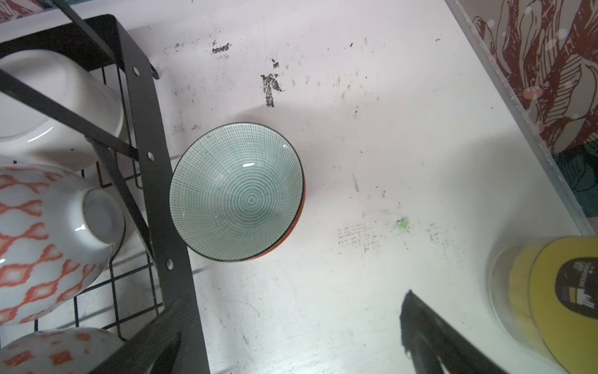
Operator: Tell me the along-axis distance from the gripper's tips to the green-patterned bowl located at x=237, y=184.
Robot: 12.1 cm.
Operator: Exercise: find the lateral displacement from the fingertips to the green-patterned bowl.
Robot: Left 5.6 cm.
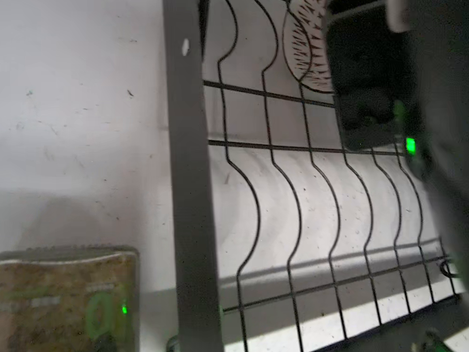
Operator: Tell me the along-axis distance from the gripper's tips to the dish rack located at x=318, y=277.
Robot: 10.9 cm.
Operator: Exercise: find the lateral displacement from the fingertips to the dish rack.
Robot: Right 4.0 cm.
